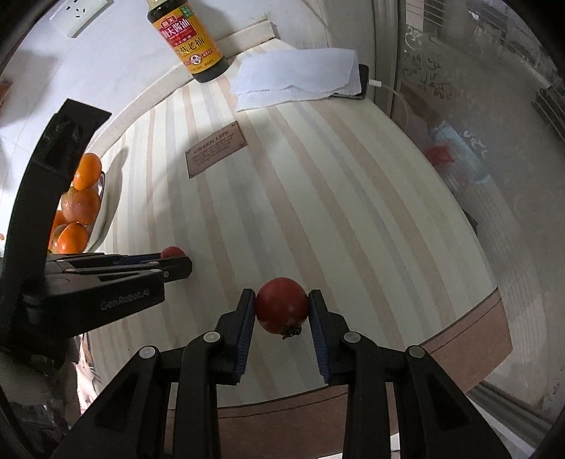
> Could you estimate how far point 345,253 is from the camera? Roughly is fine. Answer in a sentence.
It's about 15 cm away.
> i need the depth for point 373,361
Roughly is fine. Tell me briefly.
About 6 cm from the camera.
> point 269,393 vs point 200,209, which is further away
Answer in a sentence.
Point 200,209 lies farther out.
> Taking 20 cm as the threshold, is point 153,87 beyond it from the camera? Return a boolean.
True
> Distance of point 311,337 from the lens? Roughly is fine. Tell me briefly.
Depth: 14 cm.
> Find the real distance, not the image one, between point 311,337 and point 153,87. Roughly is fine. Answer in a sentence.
I'd say 44 cm.
